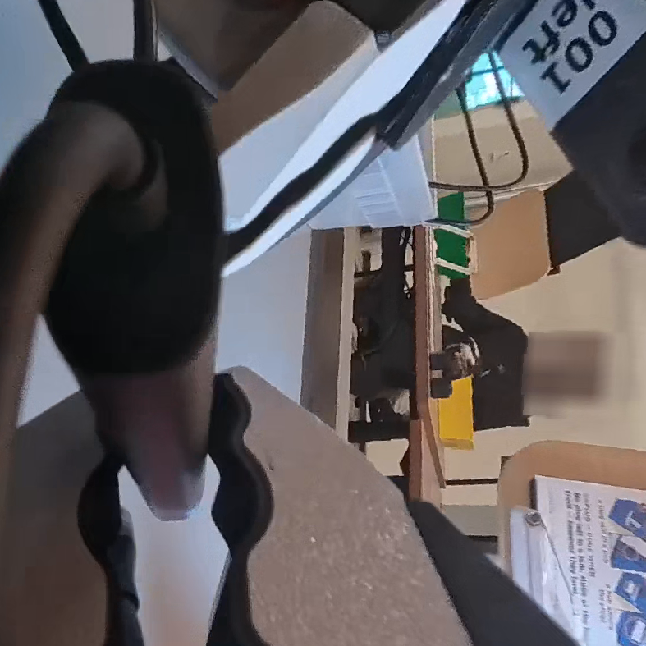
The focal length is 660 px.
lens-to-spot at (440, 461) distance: 89 inches
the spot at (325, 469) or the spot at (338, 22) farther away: the spot at (338, 22)
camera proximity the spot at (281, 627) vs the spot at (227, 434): the spot at (281, 627)
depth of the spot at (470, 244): 97 inches
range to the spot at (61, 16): 9 inches
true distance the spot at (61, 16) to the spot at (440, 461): 85 inches
